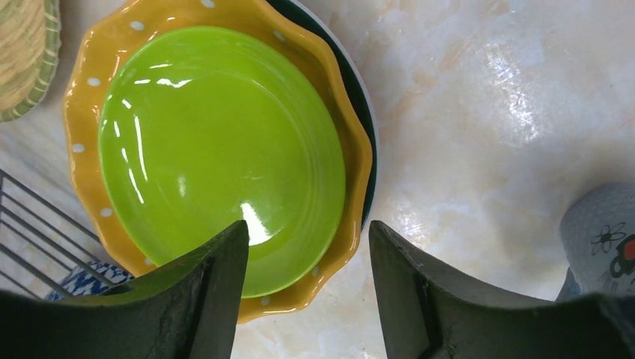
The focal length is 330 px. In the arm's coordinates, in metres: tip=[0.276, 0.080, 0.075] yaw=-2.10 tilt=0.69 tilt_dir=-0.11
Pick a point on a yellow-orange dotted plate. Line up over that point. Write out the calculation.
Yellow-orange dotted plate: at (352, 172)
Where the gripper would land: (320, 214)
Error right in the image ~ 0.015 m
Error up in the image ~ 0.022 m
Image right, in the arm's axes = (cos(yaw), sin(yaw)) = (cos(-2.10), sin(-2.10)) = (-0.505, -0.863)
Image up, in the arm's axes = (-sin(yaw), cos(yaw)) = (0.863, -0.505)
Move = error right * image right + error up * image up = 0.015 * (-0.505, -0.863) + 0.022 * (0.863, -0.505) = (0.011, -0.024) m
New position = tip + move = (0.276, 0.080) + (0.011, -0.024) = (0.287, 0.056) m
Distance to move = sqrt(0.011**2 + (-0.024)**2) = 0.026 m
Lined up before moving (within 0.02 m)? 0.026 >= 0.02, so no
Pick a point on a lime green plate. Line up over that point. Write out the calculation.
Lime green plate: at (217, 149)
Where the gripper would land: (320, 214)
Error right in the image ~ -0.065 m
Error up in the image ~ 0.028 m
Image right, in the arm's axes = (cos(yaw), sin(yaw)) = (cos(-2.10), sin(-2.10)) = (-0.505, -0.863)
Image up, in the arm's axes = (-sin(yaw), cos(yaw)) = (0.863, -0.505)
Move = error right * image right + error up * image up = -0.065 * (-0.505, -0.863) + 0.028 * (0.863, -0.505) = (0.057, 0.042) m
New position = tip + move = (0.276, 0.080) + (0.057, 0.042) = (0.333, 0.122) m
Distance to move = sqrt(0.057**2 + 0.042**2) = 0.071 m
Lined up before moving (within 0.02 m)? 0.071 >= 0.02, so no
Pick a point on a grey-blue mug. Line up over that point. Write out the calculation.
Grey-blue mug: at (603, 235)
Where the gripper would land: (320, 214)
Error right in the image ~ 0.118 m
Error up in the image ~ 0.005 m (measured in the arm's xy plane; from this camera angle, the point appears below the landing spot)
Image right, in the arm's axes = (cos(yaw), sin(yaw)) = (cos(-2.10), sin(-2.10)) = (-0.505, -0.863)
Image up, in the arm's axes = (-sin(yaw), cos(yaw)) = (0.863, -0.505)
Move = error right * image right + error up * image up = 0.118 * (-0.505, -0.863) + 0.005 * (0.863, -0.505) = (-0.055, -0.104) m
New position = tip + move = (0.276, 0.080) + (-0.055, -0.104) = (0.221, -0.024) m
Distance to move = sqrt((-0.055)**2 + (-0.104)**2) = 0.118 m
Lined up before moving (within 0.02 m)? 0.118 >= 0.02, so no
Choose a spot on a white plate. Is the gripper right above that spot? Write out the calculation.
White plate: at (370, 112)
Where the gripper would land: (320, 214)
Error right in the image ~ 0.020 m
Error up in the image ~ 0.050 m
Image right, in the arm's axes = (cos(yaw), sin(yaw)) = (cos(-2.10), sin(-2.10)) = (-0.505, -0.863)
Image up, in the arm's axes = (-sin(yaw), cos(yaw)) = (0.863, -0.505)
Move = error right * image right + error up * image up = 0.020 * (-0.505, -0.863) + 0.050 * (0.863, -0.505) = (0.033, -0.043) m
New position = tip + move = (0.276, 0.080) + (0.033, -0.043) = (0.309, 0.037) m
Distance to move = sqrt(0.033**2 + (-0.043)**2) = 0.054 m
Lined up (within 0.02 m)? 0.054 >= 0.02, so no
